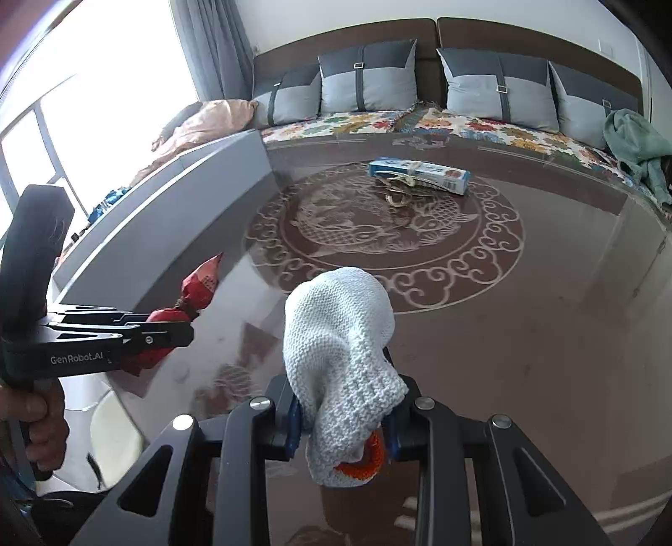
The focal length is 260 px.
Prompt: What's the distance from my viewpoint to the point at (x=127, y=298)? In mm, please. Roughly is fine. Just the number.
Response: 269

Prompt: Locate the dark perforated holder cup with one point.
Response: not in view

